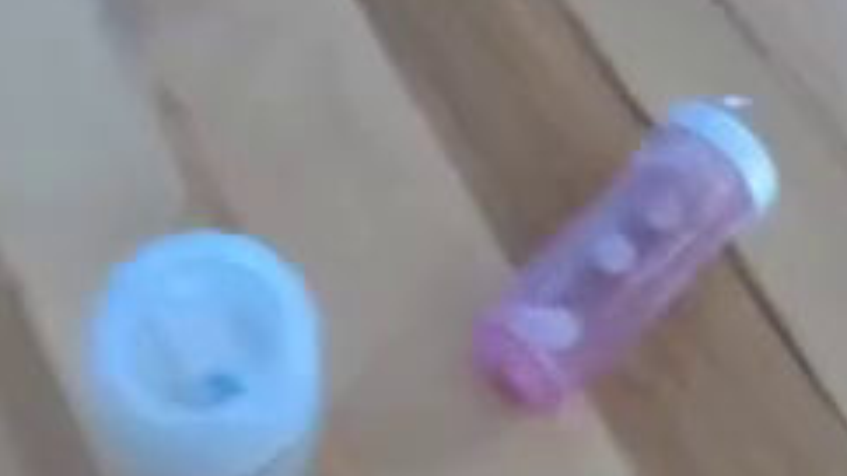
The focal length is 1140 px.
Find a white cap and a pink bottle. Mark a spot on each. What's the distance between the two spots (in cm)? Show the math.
White cap: at (208, 323), depth ≈ 15.7 cm
Pink bottle: at (691, 194), depth ≈ 20.5 cm
Difference in the image plane ≈ 8.4 cm
Depth difference = 20.5 - 15.7 = 4.8 cm
Distance = √(difference in the image plane² + depth difference²) = √(8.4² + 4.8²) = 9.7 cm
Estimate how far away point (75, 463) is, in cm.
20.8
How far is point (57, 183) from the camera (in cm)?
22.4
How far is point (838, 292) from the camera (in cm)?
23.2
